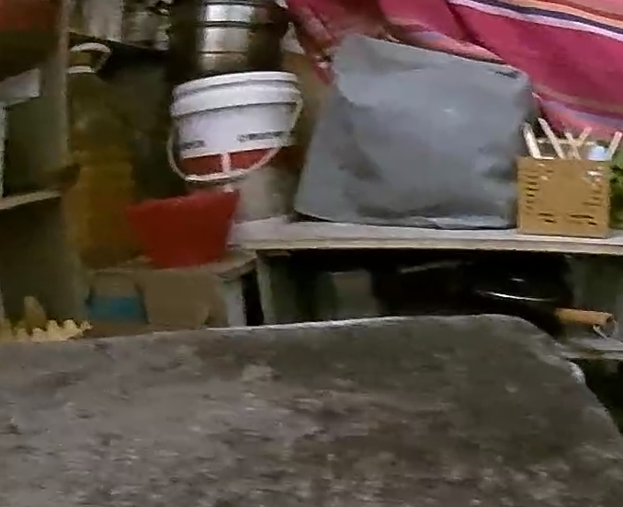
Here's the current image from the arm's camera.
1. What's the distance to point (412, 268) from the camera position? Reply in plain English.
111.7 centimetres or so.
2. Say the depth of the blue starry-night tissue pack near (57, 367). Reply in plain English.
This image doesn't seem to have a blue starry-night tissue pack in it.
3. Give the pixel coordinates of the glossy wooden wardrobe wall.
I don't see the glossy wooden wardrobe wall anywhere in the frame.
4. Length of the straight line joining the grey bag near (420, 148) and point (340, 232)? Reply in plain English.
Roughly 21.1 centimetres in a straight line.
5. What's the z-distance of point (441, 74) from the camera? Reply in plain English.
97.8 centimetres, roughly.
